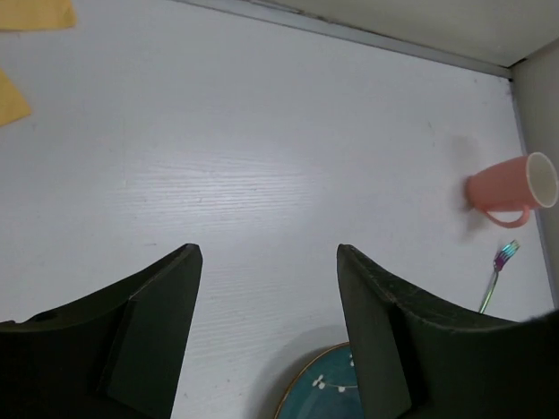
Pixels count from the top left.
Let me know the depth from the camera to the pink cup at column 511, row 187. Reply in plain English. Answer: The depth of the pink cup at column 511, row 187 is 50.8 cm.
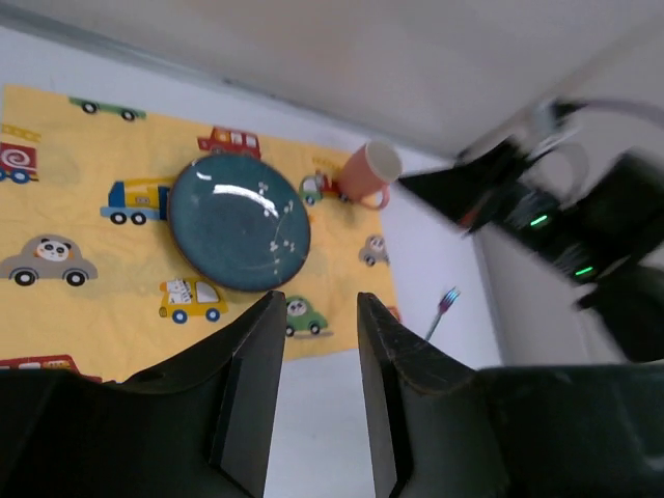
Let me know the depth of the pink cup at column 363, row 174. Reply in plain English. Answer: The depth of the pink cup at column 363, row 174 is 67.4 cm.
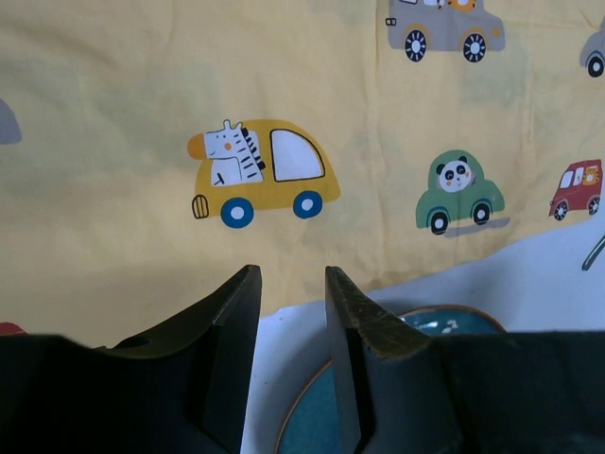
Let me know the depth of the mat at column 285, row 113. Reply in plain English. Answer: The depth of the mat at column 285, row 113 is 20.8 cm.
